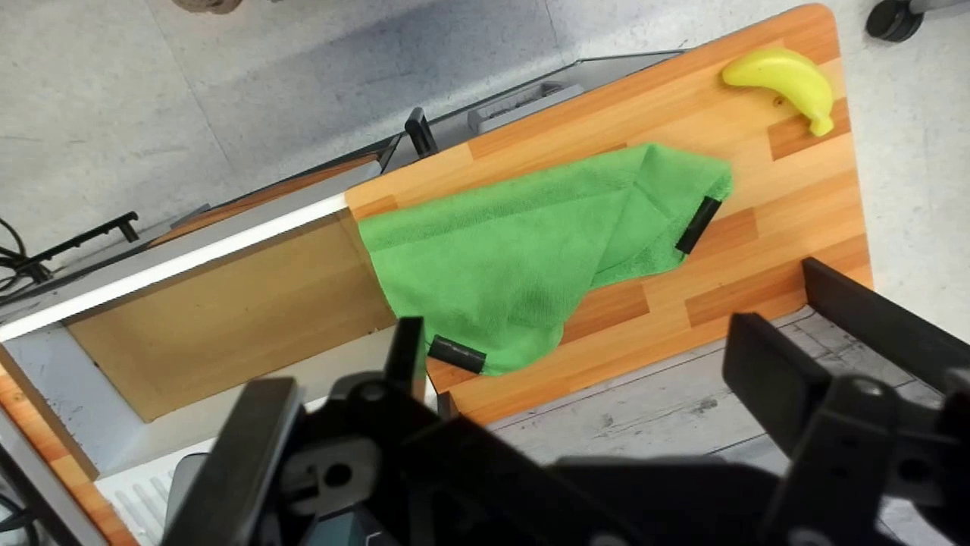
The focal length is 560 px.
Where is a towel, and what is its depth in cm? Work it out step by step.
Position in the image: (515, 249)
Edge pixels: (391, 308), (689, 226)
Size in the image = √((689 - 391)² + (308 - 226)²) = 309 px
Real size ≈ 24.3 cm
Depth = focal length · real size / size in the image = 560 · 24.3 / 309 = 44.0 cm
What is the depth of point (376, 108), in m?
0.93
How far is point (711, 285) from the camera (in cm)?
46.1
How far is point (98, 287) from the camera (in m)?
0.47
